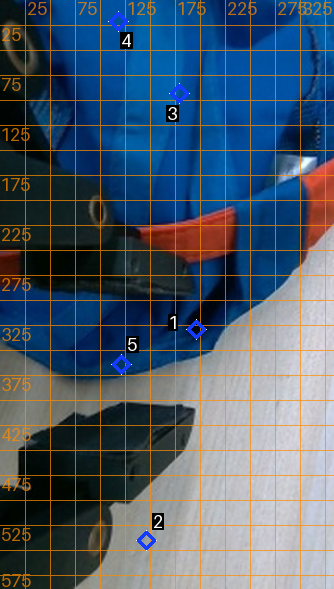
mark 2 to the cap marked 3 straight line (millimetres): 139
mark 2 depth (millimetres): 122
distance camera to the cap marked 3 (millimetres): 127
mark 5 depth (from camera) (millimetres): 112
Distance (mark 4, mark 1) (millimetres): 96
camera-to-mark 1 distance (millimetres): 121
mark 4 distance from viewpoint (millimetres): 125
